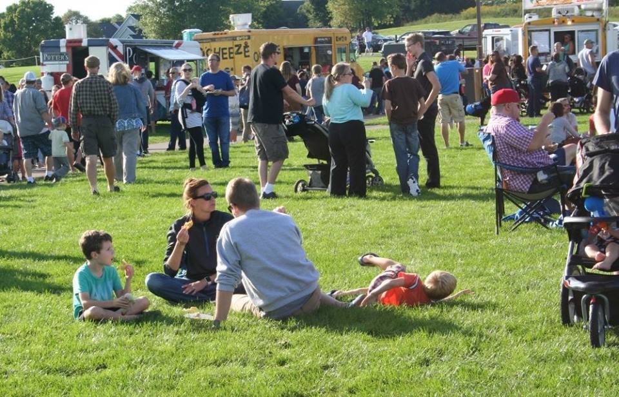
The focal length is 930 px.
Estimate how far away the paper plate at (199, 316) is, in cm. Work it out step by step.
Opposite edges: (184, 315), (214, 318)
Physical size ≈ 20.4 cm
Size in the image = sqrt((214 - 184)^2 + (318 - 315)^2) = 30 px
Distance = focal length * physical size / size in the image = 930 * 20.4 / 30 = 632.4 cm
